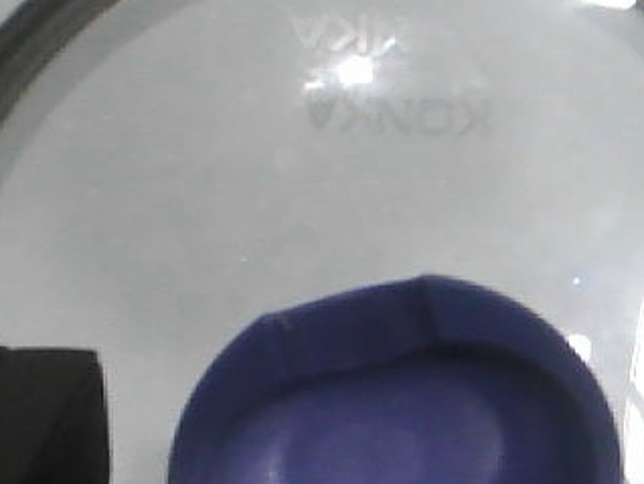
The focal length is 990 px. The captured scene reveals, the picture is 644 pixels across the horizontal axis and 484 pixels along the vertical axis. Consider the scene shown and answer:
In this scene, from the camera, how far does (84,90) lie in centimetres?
18.1

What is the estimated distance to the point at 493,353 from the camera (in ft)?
0.440

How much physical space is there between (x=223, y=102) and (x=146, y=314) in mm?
42

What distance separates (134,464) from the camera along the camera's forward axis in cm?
19.6

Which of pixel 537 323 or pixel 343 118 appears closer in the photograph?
pixel 537 323

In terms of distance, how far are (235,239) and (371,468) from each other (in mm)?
59

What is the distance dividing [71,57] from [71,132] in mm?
13

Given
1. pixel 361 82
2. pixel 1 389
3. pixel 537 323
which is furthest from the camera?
pixel 361 82

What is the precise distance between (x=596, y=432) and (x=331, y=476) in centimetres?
3.8

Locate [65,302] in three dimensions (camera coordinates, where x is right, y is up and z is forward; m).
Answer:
(-0.047, -0.011, 0.189)

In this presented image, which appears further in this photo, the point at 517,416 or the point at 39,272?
the point at 39,272

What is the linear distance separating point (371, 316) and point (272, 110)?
0.196 feet

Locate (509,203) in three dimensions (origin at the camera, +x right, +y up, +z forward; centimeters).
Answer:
(3.5, 0.7, 18.3)

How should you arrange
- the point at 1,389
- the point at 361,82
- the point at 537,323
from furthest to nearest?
1. the point at 361,82
2. the point at 537,323
3. the point at 1,389

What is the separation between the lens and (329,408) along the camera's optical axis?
0.460ft

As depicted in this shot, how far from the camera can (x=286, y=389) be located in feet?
0.454

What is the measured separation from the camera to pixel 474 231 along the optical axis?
185 mm

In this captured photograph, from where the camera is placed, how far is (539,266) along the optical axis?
7.31 inches

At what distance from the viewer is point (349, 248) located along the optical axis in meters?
0.186

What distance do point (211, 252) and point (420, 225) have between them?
39 millimetres

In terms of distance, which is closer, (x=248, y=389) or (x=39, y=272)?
(x=248, y=389)

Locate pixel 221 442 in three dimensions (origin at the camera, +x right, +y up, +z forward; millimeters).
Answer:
(-14, -27, 139)

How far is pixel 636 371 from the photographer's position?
19.0 cm
